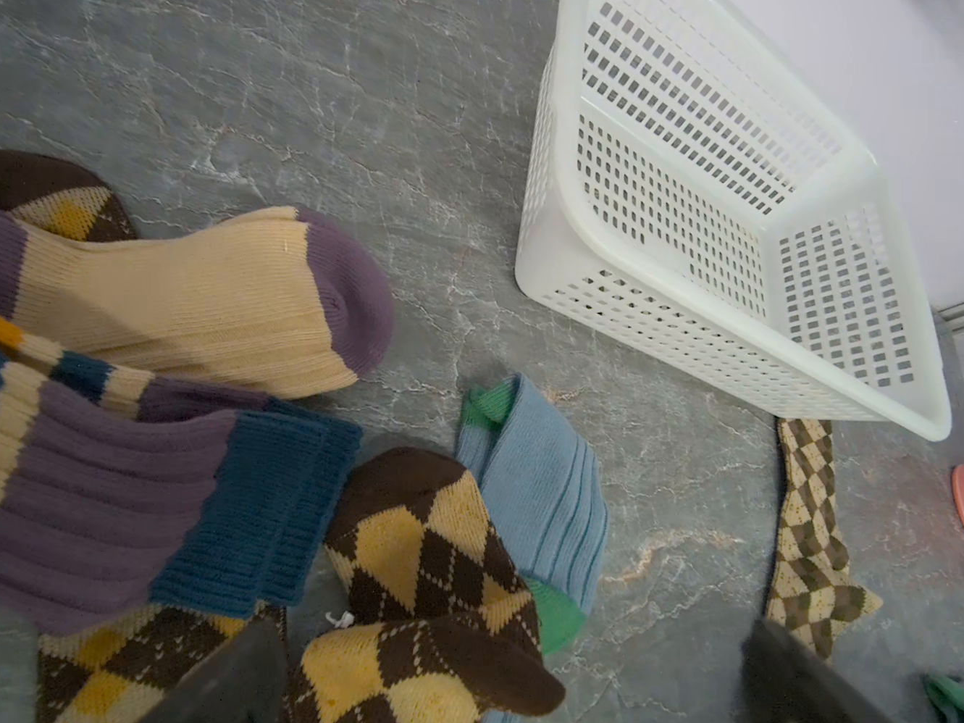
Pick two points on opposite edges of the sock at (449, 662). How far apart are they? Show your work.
Actual size ≈ 8.7 cm
Endpoints: (335, 631), (563, 693)
Size in pixels = √((563 − 335)² + (693 − 631)²) = 236 px
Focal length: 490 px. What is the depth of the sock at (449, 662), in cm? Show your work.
Depth = focal length × actual size / size in pixels = 490 × 8.7 / 236 = 18.1 cm
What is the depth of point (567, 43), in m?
0.24
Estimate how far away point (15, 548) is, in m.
0.14
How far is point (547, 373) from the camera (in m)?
0.31
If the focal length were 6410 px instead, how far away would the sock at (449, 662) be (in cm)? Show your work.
Depth = focal length × actual size / size in pixels = 6410 × 8.7 / 236 = 236.3 cm
